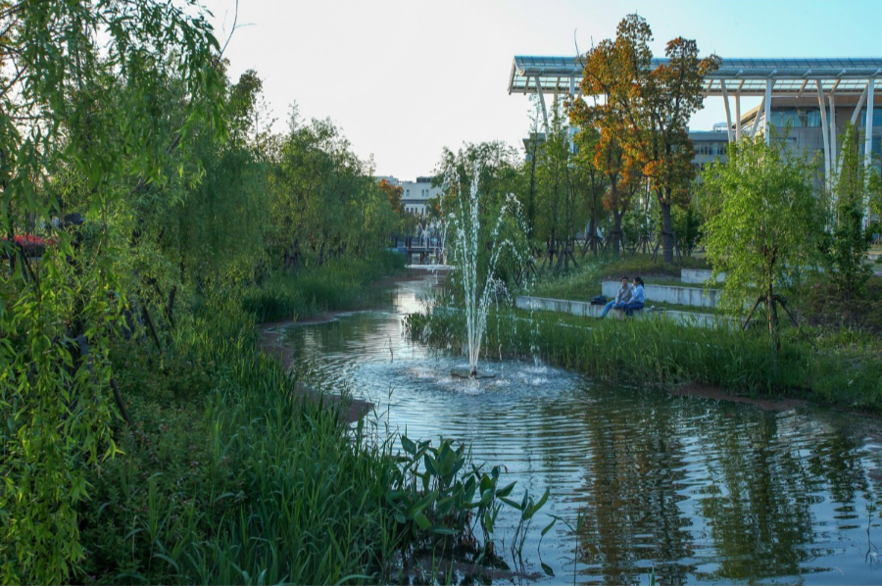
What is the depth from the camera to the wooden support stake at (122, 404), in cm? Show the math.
Edges: (111, 377), (129, 426)
Physical size across the view ≈ 34.9 cm
Size in the image = √((129 - 111)² + (426 - 377)²) = 52 px
Focal length ≈ 780 px
Distance = focal length × physical size / size in the image = 780 × 34.9 / 52 = 523.5 cm
